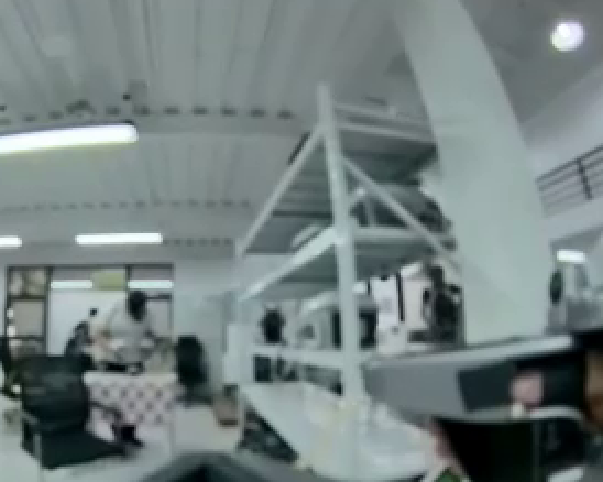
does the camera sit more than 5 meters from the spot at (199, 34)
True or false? false
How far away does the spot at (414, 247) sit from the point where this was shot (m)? About 1.438 meters from the camera.
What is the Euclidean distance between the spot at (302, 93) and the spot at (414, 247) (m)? Best guess: 1.669 meters.
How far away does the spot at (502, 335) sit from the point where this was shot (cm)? The depth is 100.4 centimeters.
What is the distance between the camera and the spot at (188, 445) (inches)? Depth: 102.8 inches.
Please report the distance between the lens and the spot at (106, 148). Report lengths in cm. It's roughly 273.9 centimeters from the lens.
